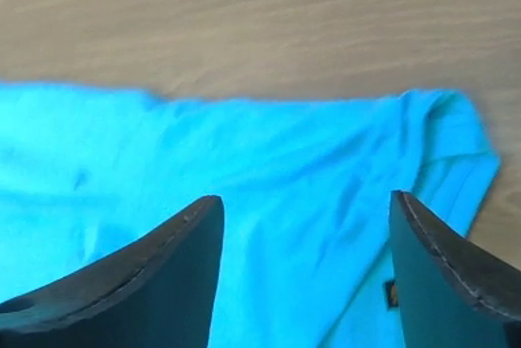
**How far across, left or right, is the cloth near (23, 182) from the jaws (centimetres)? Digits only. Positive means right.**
-20.8

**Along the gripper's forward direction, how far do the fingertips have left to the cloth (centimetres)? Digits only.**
13.7

